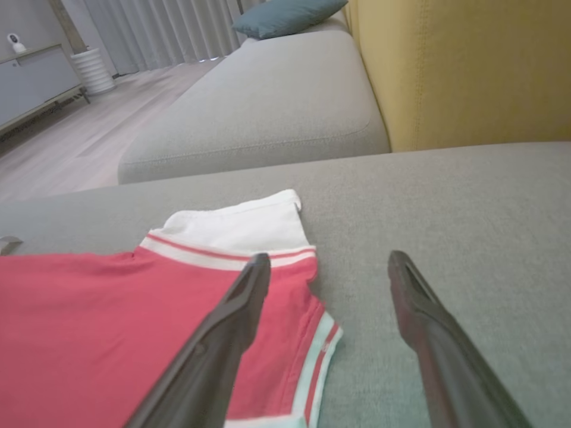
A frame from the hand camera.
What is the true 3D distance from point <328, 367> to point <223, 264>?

0.112 m

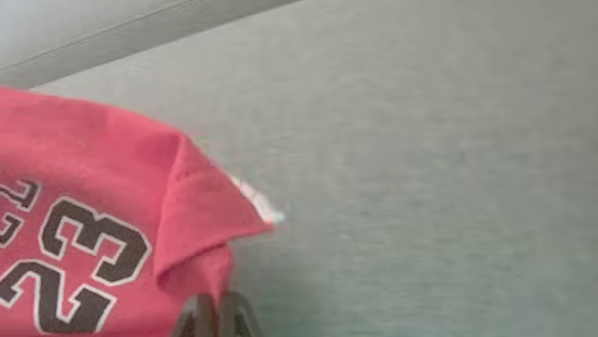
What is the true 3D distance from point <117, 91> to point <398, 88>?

0.183 m

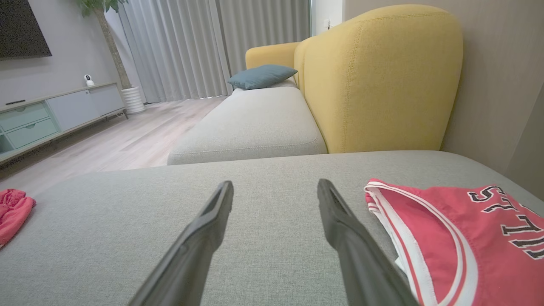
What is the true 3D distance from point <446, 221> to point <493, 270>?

0.058 m

